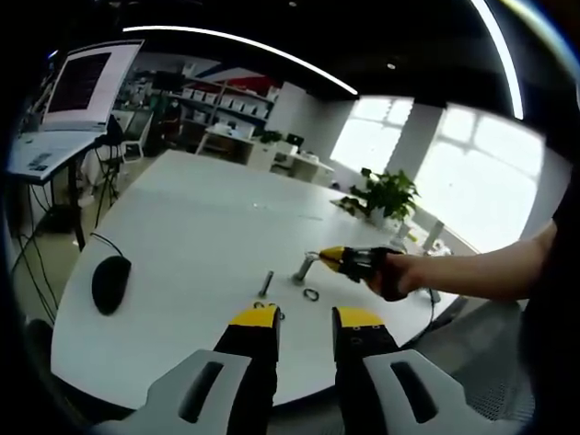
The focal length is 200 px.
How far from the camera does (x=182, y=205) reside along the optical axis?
49.8 cm

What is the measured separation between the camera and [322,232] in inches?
27.41

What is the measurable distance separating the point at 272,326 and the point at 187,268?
0.975 ft

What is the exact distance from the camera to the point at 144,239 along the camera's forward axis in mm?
321

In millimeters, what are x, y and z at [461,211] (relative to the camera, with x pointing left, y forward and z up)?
(-2180, 1766, 87)

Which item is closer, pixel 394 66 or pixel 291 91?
pixel 394 66

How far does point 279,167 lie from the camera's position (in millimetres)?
4446

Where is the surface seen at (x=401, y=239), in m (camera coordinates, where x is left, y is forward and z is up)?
(-0.667, 1.023, -0.131)

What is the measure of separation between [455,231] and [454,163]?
0.959m

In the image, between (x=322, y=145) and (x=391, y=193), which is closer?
(x=391, y=193)

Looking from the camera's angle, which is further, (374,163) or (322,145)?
(322,145)

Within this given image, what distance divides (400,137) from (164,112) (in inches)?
191.07

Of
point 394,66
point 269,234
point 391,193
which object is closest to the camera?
point 269,234

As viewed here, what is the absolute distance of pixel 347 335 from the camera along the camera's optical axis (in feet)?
0.248

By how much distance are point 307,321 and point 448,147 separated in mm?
3056

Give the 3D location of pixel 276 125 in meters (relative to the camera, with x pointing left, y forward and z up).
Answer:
(0.436, 5.439, 2.787)

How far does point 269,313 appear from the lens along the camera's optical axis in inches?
3.80

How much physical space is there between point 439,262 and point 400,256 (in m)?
0.076

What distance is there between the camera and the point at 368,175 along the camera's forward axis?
3.502ft

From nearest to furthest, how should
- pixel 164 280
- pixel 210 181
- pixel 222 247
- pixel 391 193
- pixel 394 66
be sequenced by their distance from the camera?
pixel 164 280 < pixel 222 247 < pixel 210 181 < pixel 391 193 < pixel 394 66

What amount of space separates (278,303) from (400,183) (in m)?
0.993

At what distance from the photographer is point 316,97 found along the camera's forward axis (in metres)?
5.356

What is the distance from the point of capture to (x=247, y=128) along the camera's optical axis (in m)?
3.348
